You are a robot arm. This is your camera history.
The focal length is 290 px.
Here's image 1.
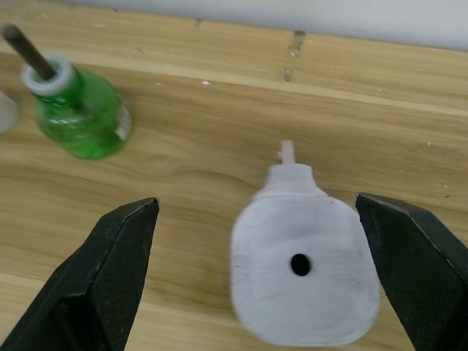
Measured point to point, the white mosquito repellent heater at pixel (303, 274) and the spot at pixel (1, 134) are 197 millimeters apart.
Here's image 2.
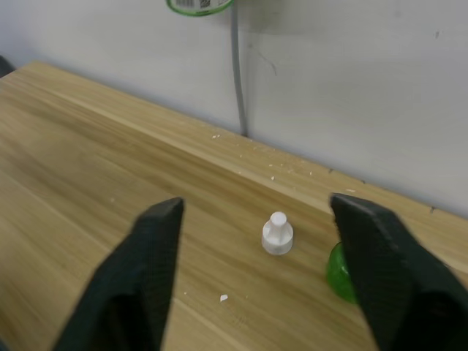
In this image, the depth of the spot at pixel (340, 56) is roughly 220 millimeters.
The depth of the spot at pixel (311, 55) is 233 millimeters.
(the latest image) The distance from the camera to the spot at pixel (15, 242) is 285 millimeters.
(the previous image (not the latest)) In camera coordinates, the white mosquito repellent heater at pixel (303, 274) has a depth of 107 millimeters.
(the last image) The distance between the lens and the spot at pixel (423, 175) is 254 millimeters.
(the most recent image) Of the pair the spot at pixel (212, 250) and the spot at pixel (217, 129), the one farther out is the spot at pixel (217, 129).
